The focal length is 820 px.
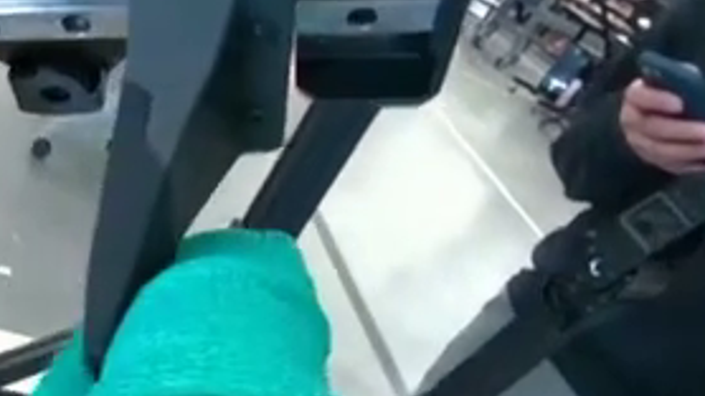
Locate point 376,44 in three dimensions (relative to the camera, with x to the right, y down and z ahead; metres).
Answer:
(0.004, -0.035, 0.199)

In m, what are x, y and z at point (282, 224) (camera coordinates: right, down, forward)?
(-0.052, 0.020, 0.609)

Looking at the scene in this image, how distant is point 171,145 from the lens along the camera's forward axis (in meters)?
0.144

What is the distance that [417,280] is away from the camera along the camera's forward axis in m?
3.493

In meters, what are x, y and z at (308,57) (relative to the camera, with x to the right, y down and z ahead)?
(-0.011, -0.033, 0.201)

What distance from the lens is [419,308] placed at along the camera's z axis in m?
3.296

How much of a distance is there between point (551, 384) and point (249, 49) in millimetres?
813

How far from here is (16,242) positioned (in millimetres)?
2256

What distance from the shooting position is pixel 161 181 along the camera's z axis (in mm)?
142

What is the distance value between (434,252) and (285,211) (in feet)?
10.801

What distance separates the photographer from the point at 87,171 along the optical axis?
282.1cm

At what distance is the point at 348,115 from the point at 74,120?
8.817 ft

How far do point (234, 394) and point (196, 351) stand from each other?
1.3 cm

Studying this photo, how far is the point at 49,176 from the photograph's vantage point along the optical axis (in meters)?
2.663

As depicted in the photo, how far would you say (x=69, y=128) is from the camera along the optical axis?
300.7 centimetres

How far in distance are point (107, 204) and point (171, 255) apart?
0.015 metres

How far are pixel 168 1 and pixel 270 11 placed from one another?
0.020 metres

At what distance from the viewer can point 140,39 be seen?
15.0cm
